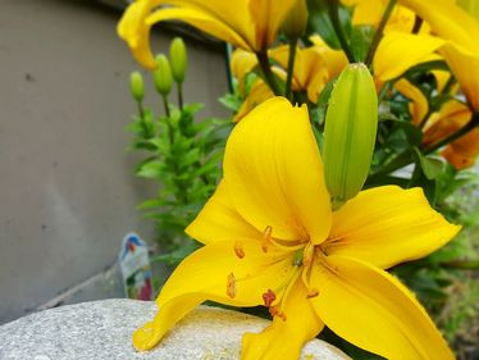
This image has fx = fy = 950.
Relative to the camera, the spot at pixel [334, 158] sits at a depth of 48 centimetres.
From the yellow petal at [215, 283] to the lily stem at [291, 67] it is 17 centimetres.
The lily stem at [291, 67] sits 61 centimetres from the camera.
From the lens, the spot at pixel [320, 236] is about 51 centimetres away.
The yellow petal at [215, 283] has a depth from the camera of 52 centimetres.
